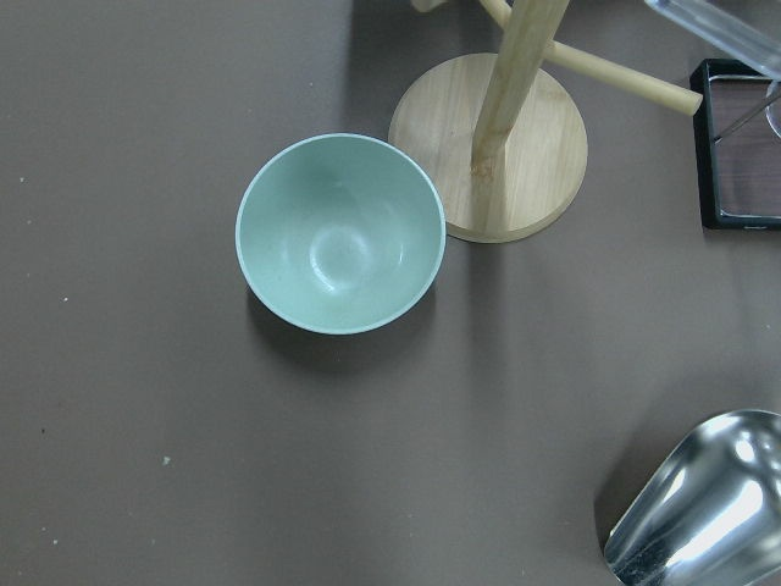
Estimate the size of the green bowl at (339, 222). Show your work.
Physical size ≈ 13.3 cm
Edge pixels: (236, 234), (444, 234)
Apparent size = 444 - 236 = 208 px
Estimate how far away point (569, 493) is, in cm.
38.4
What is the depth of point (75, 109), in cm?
43.8
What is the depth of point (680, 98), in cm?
25.9
